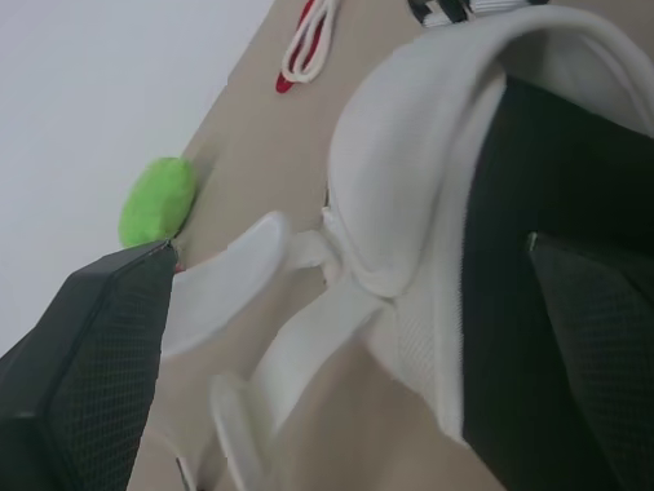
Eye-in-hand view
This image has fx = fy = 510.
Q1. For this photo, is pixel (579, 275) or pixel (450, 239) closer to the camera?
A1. pixel (579, 275)

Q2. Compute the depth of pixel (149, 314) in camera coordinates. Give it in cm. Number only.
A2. 9

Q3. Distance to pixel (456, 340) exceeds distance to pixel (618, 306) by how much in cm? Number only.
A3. 4

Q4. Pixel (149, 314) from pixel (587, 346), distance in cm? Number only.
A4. 7

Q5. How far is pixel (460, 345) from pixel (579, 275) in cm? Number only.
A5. 4

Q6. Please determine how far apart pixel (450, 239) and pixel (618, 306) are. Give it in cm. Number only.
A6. 5

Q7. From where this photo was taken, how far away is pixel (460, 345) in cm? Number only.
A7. 12

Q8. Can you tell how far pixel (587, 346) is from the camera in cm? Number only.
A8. 8

